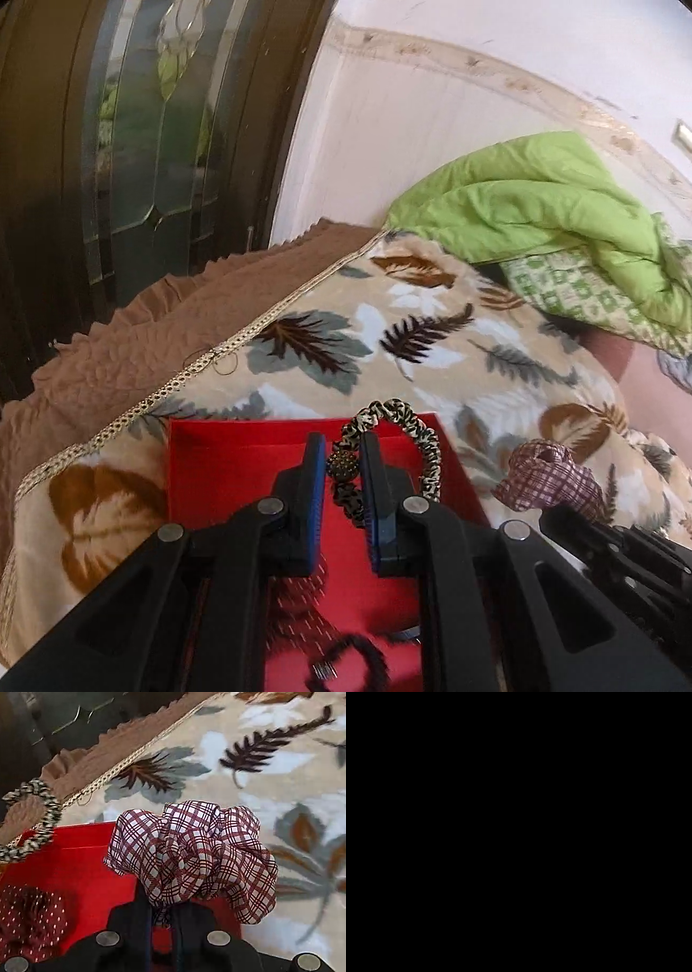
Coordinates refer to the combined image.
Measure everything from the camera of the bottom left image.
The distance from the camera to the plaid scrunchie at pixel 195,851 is 108 mm.
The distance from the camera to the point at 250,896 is 114 mm.
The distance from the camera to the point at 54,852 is 335 mm.
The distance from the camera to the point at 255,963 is 69 mm.
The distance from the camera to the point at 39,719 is 689 mm.
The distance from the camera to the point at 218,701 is 489 mm.
